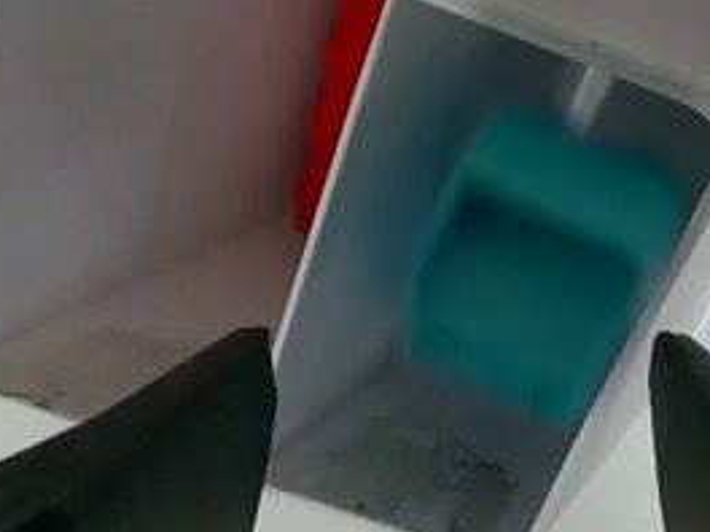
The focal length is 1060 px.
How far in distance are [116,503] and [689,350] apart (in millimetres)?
74

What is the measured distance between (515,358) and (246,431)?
0.193ft

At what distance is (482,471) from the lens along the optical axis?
0.20 meters

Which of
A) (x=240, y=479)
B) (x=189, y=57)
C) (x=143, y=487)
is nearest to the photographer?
(x=143, y=487)

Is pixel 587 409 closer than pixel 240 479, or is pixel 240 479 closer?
pixel 240 479

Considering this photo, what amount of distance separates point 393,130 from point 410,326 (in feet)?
0.18

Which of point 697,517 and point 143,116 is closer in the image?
point 697,517

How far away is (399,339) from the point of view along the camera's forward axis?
0.21 meters

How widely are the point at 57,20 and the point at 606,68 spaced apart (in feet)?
0.28

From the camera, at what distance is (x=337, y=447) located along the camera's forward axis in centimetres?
19.8

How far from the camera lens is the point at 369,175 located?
163 millimetres

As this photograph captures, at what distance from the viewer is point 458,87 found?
0.17 metres

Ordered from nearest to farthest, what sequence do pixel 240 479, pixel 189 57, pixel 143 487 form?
pixel 143 487, pixel 240 479, pixel 189 57

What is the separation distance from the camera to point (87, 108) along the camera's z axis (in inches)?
7.20

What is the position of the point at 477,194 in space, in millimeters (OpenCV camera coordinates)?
(22, -13, 184)

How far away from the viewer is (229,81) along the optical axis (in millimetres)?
210

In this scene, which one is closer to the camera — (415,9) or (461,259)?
(415,9)

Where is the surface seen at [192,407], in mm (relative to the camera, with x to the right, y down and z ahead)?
(-17, 15, 118)

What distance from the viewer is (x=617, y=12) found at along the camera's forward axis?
0.478 feet

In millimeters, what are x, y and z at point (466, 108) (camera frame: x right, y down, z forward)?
(19, -27, 180)

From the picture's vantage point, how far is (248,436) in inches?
5.62

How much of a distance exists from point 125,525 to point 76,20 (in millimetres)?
96
